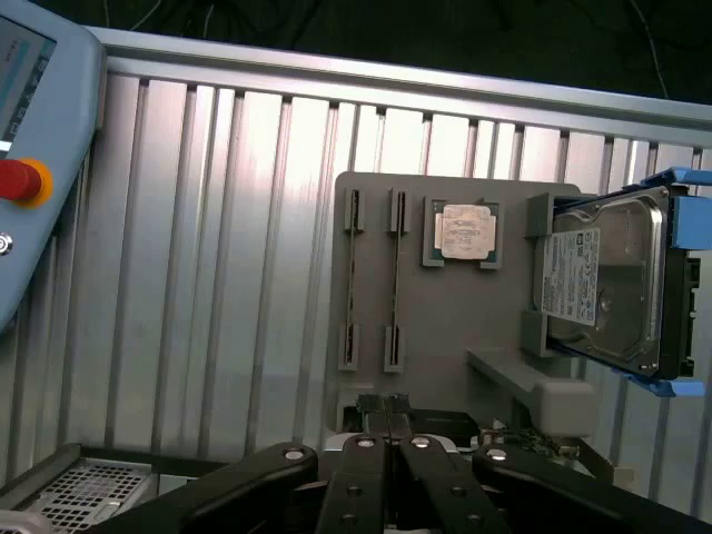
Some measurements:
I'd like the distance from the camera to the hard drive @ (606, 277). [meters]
~0.261 meters
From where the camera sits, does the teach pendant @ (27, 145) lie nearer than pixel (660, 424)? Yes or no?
yes
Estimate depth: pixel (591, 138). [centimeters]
~37.5 centimeters
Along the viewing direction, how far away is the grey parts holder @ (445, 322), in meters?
~0.365 meters
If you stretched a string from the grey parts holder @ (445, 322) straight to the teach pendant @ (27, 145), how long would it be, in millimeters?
~350 millimeters
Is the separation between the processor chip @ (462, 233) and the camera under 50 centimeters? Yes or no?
yes
